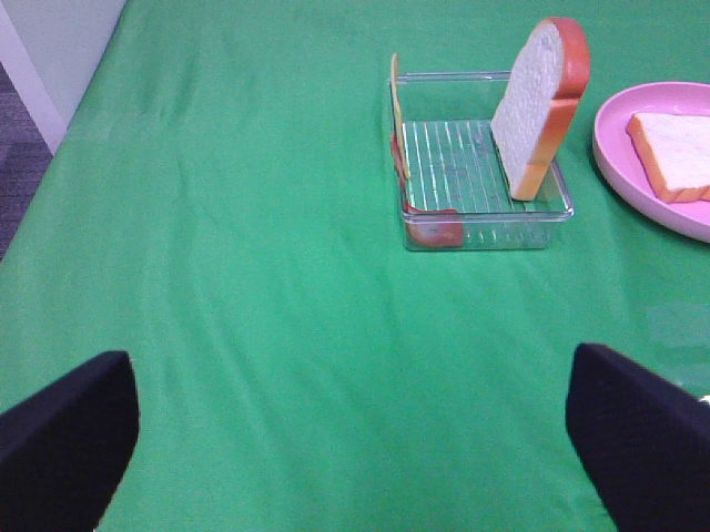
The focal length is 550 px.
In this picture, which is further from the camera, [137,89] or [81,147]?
[137,89]

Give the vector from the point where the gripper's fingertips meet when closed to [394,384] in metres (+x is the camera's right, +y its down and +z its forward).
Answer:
(0.029, 0.068, 0.262)

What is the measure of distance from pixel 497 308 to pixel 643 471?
1.095 feet

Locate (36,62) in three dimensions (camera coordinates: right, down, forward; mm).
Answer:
(-292, -165, 510)

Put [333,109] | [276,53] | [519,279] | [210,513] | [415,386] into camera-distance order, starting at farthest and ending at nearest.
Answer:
[276,53] → [333,109] → [519,279] → [415,386] → [210,513]

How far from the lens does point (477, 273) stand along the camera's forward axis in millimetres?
445

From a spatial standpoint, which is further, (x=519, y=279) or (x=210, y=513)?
(x=519, y=279)

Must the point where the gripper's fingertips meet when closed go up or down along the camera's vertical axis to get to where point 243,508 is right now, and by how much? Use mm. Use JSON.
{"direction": "down", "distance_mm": 129}

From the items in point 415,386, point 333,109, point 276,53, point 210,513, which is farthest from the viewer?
point 276,53

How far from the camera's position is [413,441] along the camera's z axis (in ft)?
1.174

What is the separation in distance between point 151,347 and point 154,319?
0.078 feet

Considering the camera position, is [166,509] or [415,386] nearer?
[166,509]

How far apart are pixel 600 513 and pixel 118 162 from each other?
1.596 ft

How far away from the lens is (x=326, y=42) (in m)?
0.667

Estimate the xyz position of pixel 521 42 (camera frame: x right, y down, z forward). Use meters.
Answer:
(0.204, -0.240, 0.665)

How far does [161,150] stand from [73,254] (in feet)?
0.453

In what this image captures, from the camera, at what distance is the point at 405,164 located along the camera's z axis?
0.482 metres

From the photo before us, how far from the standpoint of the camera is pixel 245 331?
1.346ft

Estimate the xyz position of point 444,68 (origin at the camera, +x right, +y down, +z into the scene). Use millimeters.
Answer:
(105, -200, 632)

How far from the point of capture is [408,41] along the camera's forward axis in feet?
2.194

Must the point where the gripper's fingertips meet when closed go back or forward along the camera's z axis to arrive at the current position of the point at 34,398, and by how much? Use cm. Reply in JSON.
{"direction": "back", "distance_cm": 2.6}

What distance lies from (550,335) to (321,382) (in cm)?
17.3

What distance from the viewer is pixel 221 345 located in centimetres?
40.3

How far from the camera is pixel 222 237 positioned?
470mm

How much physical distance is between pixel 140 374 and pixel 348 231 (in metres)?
0.198

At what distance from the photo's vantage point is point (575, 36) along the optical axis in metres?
0.416

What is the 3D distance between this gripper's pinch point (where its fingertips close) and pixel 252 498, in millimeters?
256
